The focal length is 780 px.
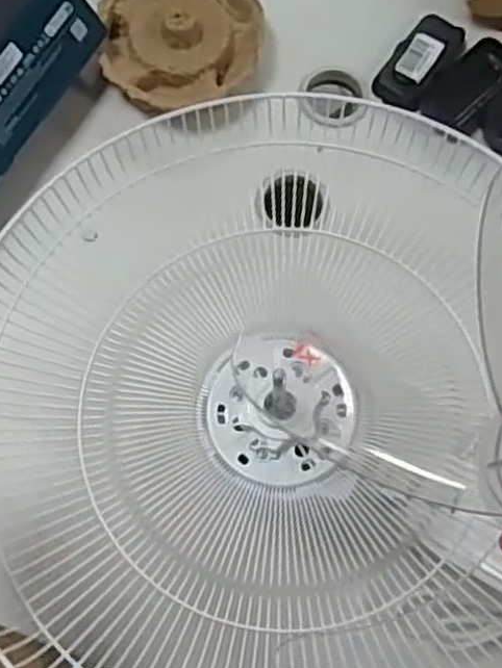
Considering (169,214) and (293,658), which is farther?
(169,214)

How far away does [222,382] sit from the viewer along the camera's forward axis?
541mm

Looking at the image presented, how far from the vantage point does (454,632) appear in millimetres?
630

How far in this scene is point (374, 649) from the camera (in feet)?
1.88

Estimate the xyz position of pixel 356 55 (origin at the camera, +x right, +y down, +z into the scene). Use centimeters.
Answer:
(10.6, -28.0, 78.6)

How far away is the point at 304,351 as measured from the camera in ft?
1.80

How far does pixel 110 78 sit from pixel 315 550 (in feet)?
1.56

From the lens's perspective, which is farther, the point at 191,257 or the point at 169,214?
the point at 169,214

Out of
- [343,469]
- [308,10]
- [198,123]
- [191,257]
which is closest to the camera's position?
[343,469]

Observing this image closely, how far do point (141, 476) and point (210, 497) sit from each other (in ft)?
0.16

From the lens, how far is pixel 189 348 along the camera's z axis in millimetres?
549

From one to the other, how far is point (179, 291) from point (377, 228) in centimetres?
26.7

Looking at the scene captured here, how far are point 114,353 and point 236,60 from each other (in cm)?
35.5

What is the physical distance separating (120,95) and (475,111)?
34.4 centimetres

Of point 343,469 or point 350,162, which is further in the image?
point 350,162

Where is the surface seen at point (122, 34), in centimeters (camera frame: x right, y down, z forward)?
(-12.6, -29.3, 75.8)

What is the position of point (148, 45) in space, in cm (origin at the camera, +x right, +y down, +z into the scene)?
(-9.8, -27.6, 74.1)

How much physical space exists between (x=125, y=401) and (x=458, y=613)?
33.2 cm

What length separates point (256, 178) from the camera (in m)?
0.76

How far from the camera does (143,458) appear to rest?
1.732ft

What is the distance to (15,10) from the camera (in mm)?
649

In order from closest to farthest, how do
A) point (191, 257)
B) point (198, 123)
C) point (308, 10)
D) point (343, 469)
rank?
point (343, 469) < point (191, 257) < point (198, 123) < point (308, 10)

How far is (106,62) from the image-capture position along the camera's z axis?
0.73m
